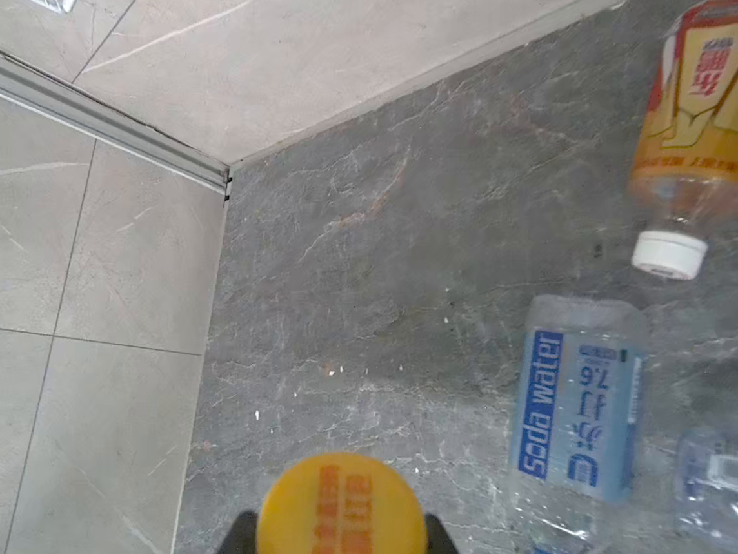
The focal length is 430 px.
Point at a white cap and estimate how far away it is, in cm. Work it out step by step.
Position in the image: (667, 254)
Edges: (662, 276), (675, 232)
Size in pixels = √((675 - 662)² + (276 - 232)²) = 46 px
Actual size ≈ 2.3 cm
Distance from the camera = focal length · actual size / size in pixels = 430 · 2.3 / 46 = 21.5 cm
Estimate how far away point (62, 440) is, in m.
0.572
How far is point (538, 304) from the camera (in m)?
0.257
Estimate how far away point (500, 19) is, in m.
0.374
